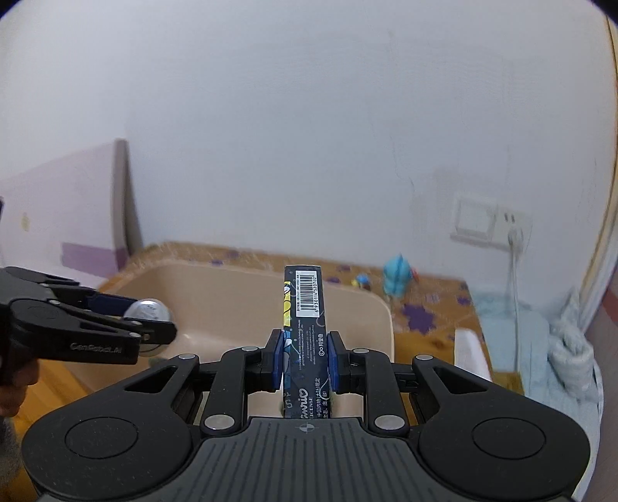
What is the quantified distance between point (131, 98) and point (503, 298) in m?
1.018

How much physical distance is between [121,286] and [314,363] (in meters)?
0.283

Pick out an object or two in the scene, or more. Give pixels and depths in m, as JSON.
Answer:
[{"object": "dark box", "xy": [307, 328], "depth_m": 0.130}]

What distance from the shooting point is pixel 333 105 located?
46.4cm

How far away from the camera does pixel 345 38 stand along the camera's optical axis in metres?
0.391

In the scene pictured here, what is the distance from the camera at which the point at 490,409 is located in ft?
0.178

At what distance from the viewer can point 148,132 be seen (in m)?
0.578

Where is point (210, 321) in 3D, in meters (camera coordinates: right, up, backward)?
(-0.132, -0.068, -0.371)

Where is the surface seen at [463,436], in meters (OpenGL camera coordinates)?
(0.033, -0.035, -0.048)

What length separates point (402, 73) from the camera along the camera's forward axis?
0.400 metres

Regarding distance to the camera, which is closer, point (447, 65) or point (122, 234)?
point (447, 65)

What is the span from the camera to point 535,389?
0.329 metres

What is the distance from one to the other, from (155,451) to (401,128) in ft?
1.773

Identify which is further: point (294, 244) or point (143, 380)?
point (294, 244)

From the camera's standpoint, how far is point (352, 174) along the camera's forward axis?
51.7 centimetres

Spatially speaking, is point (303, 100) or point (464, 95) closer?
point (464, 95)

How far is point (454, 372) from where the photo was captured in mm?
78

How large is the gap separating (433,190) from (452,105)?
0.168 m
